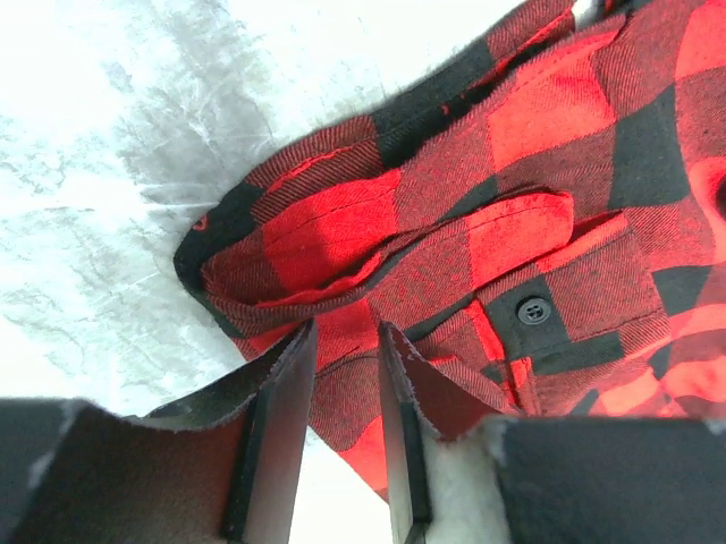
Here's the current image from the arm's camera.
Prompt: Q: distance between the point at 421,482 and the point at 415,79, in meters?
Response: Roughly 0.106 meters.

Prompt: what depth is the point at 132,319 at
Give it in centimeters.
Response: The point at 132,319 sits about 12.8 centimeters away.

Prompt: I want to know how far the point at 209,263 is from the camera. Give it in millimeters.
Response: It's 126 millimeters away.

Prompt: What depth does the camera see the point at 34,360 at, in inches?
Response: 4.9 inches, roughly.

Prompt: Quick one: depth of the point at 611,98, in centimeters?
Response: Roughly 14.4 centimeters.

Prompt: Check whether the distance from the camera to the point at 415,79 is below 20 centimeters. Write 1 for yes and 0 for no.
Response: 1

